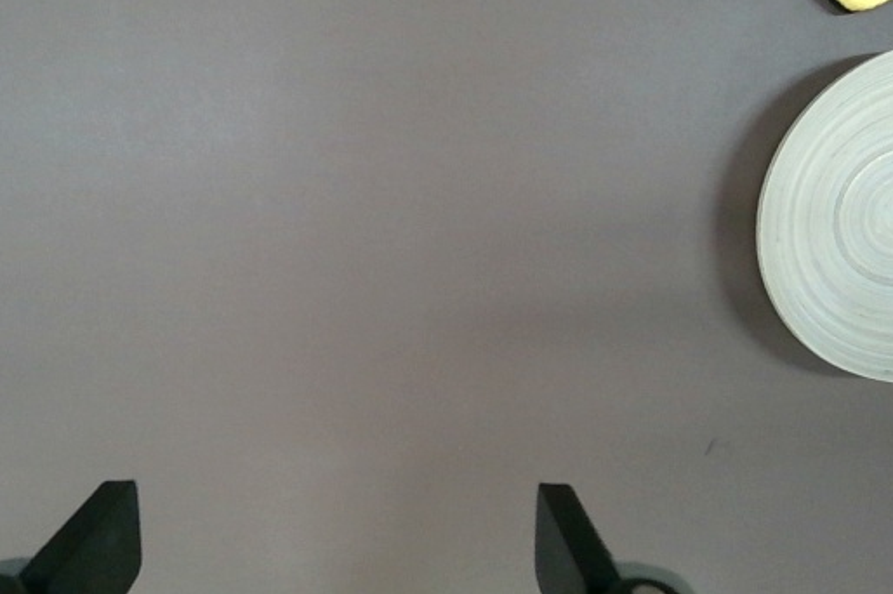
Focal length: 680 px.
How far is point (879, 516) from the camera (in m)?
0.665
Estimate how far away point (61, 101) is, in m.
0.601
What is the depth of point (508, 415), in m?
0.648
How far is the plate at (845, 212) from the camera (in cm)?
61.3
